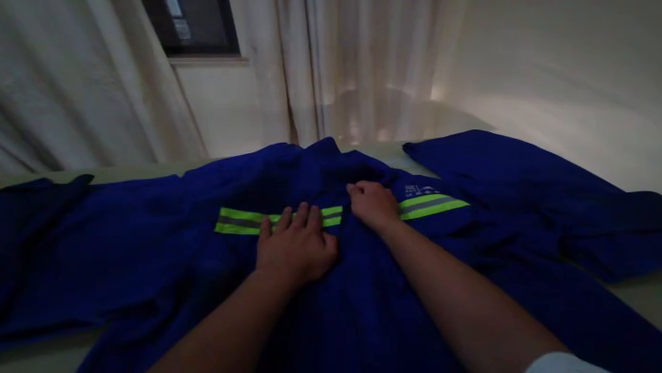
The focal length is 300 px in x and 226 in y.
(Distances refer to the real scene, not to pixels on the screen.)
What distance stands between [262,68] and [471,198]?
3.492ft

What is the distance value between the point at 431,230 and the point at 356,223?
120 millimetres

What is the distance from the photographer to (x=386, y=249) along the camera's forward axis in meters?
0.434

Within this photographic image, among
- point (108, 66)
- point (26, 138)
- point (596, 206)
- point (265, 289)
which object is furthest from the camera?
point (26, 138)

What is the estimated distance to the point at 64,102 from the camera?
3.842 feet

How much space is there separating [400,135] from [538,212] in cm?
120.7

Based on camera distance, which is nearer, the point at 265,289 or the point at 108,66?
the point at 265,289

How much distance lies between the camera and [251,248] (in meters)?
0.459

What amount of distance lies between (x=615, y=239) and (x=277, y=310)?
0.474m

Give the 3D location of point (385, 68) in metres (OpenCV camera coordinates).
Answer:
(0.255, -0.733, 1.290)

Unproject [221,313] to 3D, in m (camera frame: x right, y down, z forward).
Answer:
(-0.099, 0.157, 0.319)

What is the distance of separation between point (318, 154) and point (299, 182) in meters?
0.090

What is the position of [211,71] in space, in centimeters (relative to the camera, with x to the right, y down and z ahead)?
(-51.8, -66.8, 131.1)

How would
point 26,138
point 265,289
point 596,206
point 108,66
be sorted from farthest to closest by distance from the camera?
1. point 26,138
2. point 108,66
3. point 596,206
4. point 265,289

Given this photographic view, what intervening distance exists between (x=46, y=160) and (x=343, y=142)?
1.218 m

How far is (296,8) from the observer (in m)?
1.009

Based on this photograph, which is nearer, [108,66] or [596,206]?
[596,206]

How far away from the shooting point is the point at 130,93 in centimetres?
112.9

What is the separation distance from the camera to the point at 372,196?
47.7 centimetres

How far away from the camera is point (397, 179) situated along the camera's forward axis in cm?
57.6

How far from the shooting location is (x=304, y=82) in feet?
4.071

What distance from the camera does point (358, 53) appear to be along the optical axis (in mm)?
1241
